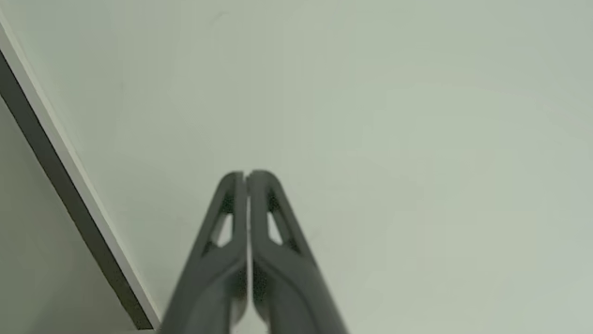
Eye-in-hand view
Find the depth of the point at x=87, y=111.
70.2 centimetres.
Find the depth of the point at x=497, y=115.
70.7 centimetres.
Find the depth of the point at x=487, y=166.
75.9 centimetres.
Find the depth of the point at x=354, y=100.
69.4 centimetres.
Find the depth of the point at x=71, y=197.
79.7 centimetres.
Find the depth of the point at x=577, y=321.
96.7 centimetres.
